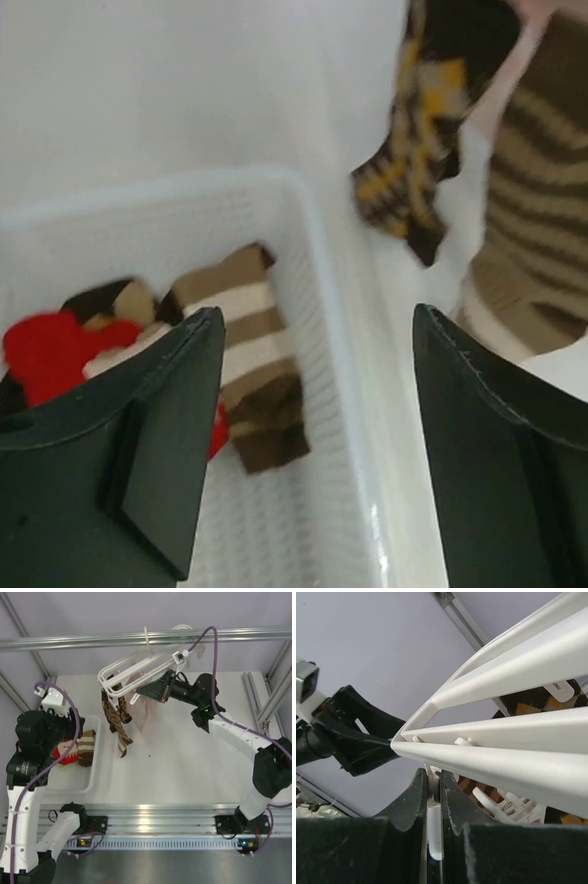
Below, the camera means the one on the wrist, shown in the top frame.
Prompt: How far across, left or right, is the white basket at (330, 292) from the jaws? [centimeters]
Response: right by 1.2 cm

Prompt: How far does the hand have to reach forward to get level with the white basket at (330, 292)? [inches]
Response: 5.7 in

